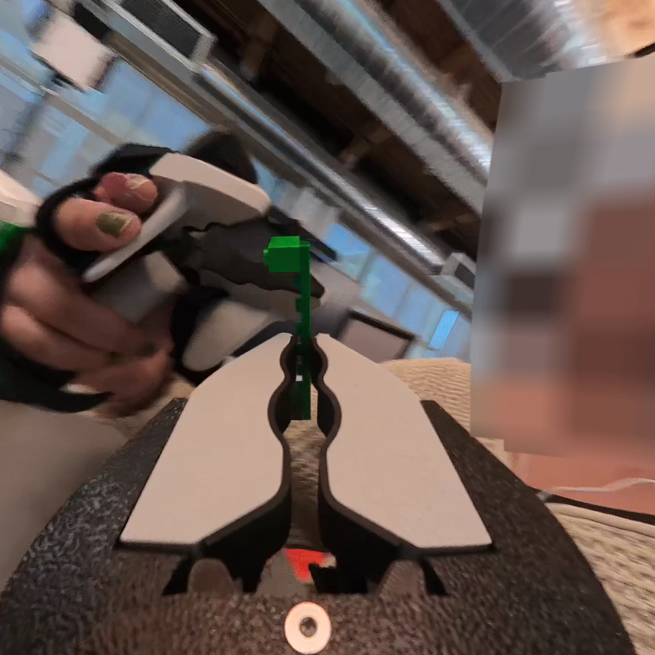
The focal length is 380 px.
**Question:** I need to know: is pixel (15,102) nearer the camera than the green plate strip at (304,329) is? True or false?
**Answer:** False

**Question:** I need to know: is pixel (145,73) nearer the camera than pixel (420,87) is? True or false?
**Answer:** False

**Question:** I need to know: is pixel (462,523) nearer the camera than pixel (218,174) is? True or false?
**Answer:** True

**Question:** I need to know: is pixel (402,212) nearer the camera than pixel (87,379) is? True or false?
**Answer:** False

